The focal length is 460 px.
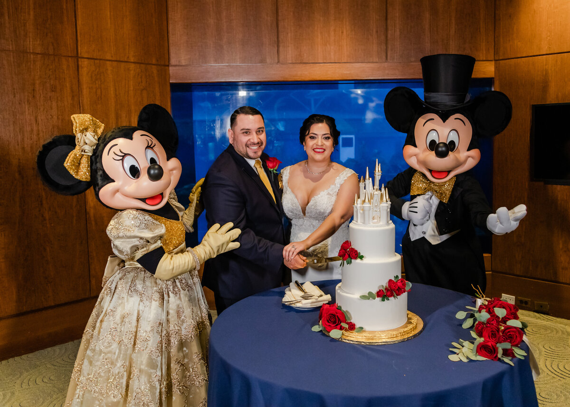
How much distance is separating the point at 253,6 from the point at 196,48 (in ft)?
1.86

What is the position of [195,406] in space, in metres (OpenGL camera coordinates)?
(-0.41, -0.93, -2.09)

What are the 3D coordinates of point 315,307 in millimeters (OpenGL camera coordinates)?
(129, -446, -1957)

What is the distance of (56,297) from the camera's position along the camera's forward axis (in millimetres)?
3344

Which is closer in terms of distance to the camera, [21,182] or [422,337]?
[422,337]

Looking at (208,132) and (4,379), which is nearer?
(4,379)

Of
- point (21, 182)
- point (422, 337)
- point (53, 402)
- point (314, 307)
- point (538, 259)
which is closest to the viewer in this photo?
point (422, 337)

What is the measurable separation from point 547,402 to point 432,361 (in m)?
1.53

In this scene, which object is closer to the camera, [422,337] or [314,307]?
[422,337]

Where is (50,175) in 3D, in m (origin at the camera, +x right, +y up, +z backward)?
(-1.06, 0.12, -2.07)

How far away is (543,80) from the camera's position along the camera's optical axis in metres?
3.56

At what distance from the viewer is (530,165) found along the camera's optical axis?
12.0ft

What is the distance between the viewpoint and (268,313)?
6.28 feet

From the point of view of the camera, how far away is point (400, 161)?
422cm

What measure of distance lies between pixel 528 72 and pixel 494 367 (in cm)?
297

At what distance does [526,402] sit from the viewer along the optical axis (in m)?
1.53

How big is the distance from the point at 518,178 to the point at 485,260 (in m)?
0.77

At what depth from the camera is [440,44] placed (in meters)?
3.75

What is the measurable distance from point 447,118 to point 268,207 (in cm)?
115

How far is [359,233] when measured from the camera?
65.4 inches

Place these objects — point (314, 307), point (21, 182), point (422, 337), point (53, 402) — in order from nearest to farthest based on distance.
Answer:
point (422, 337) < point (314, 307) < point (53, 402) < point (21, 182)

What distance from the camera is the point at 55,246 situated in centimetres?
330

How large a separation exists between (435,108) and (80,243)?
8.69 feet
